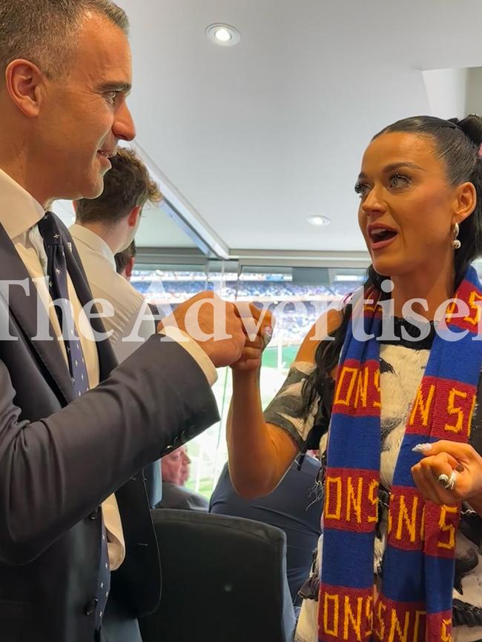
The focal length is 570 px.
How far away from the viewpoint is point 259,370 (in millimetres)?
957

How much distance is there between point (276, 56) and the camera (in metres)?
2.11

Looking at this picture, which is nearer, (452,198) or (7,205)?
(7,205)

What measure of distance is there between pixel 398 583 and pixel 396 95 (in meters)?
2.01

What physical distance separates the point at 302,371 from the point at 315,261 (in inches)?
159

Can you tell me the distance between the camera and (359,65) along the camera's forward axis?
2127 mm

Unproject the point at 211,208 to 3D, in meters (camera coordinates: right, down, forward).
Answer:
(-0.20, -0.78, 3.92)

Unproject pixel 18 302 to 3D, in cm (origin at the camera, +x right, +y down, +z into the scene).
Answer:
(-27, -2, 70)

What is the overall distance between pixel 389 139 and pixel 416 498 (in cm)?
65

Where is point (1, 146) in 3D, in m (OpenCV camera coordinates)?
(-0.34, -0.25, 0.82)

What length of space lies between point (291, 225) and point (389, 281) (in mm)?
3152

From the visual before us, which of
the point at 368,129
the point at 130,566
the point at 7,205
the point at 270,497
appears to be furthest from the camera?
the point at 368,129

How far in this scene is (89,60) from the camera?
84 centimetres

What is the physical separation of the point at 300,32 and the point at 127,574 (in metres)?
1.77

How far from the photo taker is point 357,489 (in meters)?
0.96

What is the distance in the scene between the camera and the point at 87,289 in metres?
1.04

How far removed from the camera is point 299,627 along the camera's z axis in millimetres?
1016

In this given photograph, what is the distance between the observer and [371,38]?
1.96 metres

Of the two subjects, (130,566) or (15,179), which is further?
(130,566)

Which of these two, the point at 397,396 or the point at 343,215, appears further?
the point at 343,215

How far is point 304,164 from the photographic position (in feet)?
10.1

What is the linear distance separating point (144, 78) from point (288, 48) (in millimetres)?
613

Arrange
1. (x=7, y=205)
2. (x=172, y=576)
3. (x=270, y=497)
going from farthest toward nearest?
(x=270, y=497)
(x=172, y=576)
(x=7, y=205)
